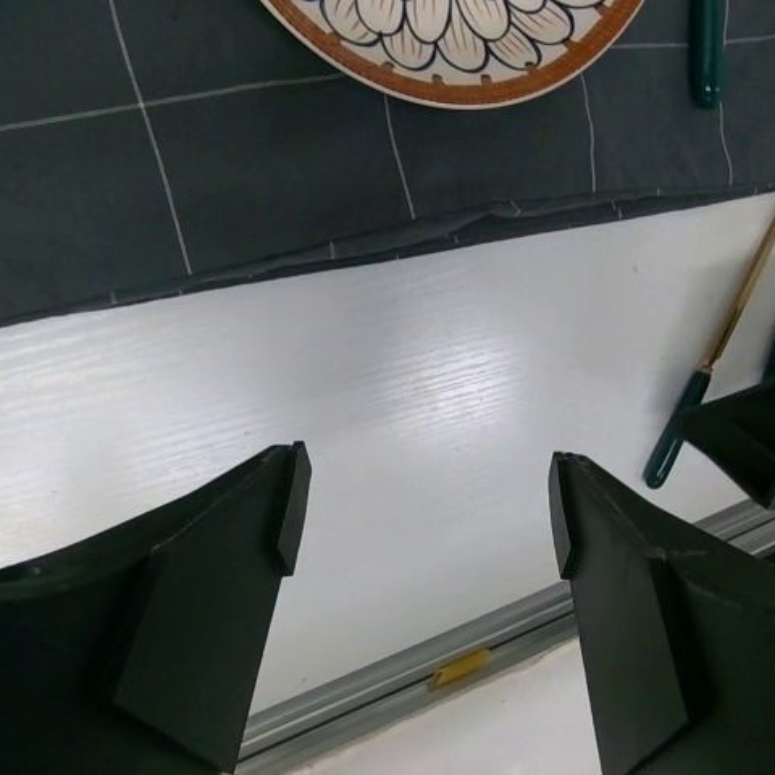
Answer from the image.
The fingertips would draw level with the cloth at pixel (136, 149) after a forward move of 137 mm.
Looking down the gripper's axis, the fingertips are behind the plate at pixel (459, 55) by 192 mm.
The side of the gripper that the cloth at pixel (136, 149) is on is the left.
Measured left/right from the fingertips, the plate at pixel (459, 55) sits 8 mm right.
